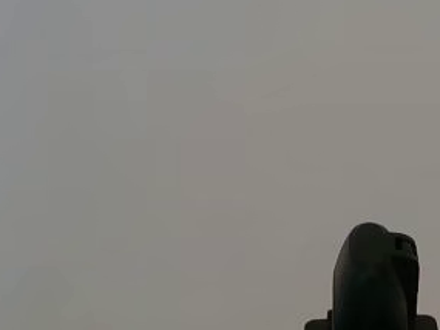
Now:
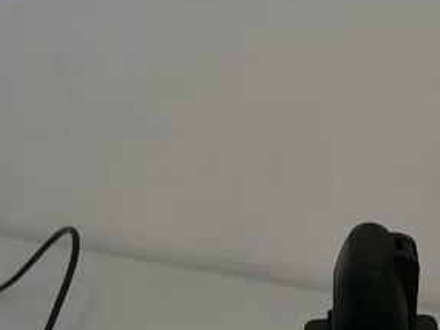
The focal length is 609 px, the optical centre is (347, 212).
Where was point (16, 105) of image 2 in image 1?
[104, 275]
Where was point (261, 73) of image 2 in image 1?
[292, 198]
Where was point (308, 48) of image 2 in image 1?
[324, 168]
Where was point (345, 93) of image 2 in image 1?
[366, 195]
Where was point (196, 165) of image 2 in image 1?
[261, 286]
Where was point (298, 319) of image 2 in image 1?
out of view
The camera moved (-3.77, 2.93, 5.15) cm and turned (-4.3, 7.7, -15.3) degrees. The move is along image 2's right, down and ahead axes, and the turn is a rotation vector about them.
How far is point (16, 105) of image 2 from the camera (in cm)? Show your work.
In image 1: (104, 275)
Lens distortion: small
With the camera's turn undone = (104, 275) rotated by (4.3, -7.7, 15.3) degrees = (2, 150)
Disparity in y = 150 - 105 = 45 px
Pixels from centre = 150 - 212 = -62 px
Depth = (focal length * move down - pixels from centre * move ahead) / disparity = (609 * 2.93 - (-62) * 5.15) / 45 = (1784.37 - (-319.3)) / 45 = 2103.67 / 45 = 46.7 cm
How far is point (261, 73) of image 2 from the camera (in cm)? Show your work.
In image 1: (292, 198)
Lens distortion: small
With the camera's turn undone = (292, 198) rotated by (4.3, -7.7, 15.3) degrees = (220, 126)
Disparity in y = 126 - 73 = 53 px
Pixels from centre = 126 - 212 = -86 px
Depth = (focal length * move down - pixels from centre * move ahead) / disparity = (609 * 2.93 - (-86) * 5.15) / 53 = (1784.37 - (-442.9)) / 53 = 2227.27 / 53 = 42.0 cm
